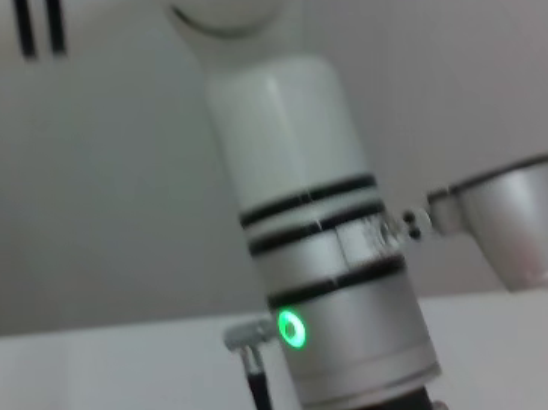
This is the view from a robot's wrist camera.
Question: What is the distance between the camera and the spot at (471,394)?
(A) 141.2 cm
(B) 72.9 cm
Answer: B

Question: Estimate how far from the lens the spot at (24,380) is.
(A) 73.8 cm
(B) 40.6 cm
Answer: A

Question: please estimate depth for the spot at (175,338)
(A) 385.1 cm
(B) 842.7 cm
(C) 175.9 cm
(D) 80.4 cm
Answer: D

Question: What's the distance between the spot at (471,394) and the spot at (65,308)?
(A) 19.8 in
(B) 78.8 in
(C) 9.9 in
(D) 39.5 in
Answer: D

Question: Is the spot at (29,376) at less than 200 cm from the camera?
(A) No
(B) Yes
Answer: B

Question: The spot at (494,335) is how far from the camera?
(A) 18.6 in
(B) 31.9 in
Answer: B

